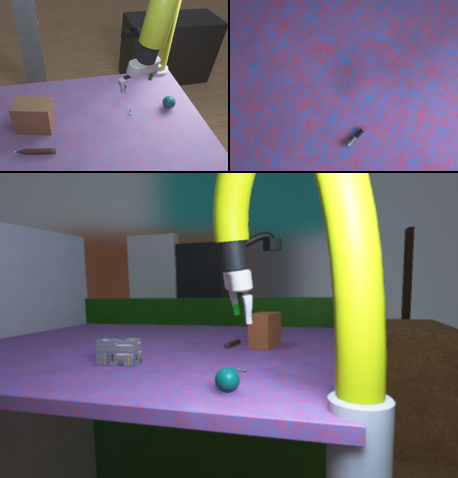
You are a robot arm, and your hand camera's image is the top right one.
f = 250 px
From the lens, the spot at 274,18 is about 25.1cm away.
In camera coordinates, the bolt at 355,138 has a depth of 23.9cm.
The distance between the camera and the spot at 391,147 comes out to 24.1cm.
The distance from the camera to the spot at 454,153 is 23.4cm.
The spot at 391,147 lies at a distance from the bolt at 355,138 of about 3.6cm.
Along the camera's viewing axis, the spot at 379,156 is 24.3cm out.
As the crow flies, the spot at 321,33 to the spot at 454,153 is 16.9cm.
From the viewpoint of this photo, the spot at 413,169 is 23.9cm away.
